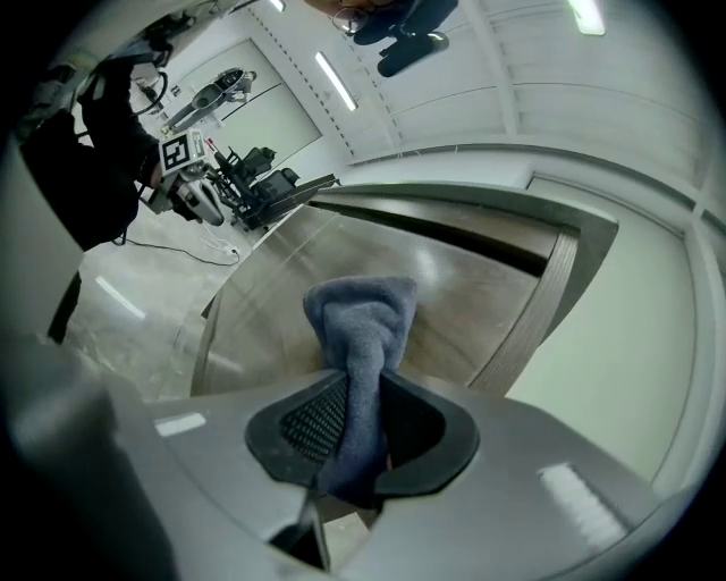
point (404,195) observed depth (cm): 25
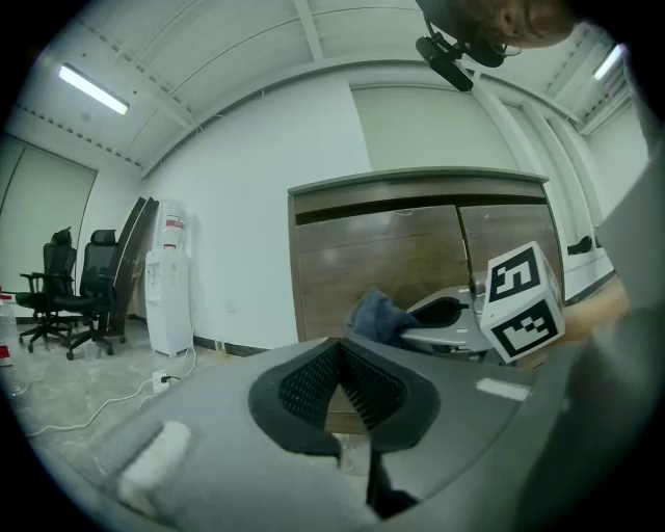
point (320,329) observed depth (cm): 31
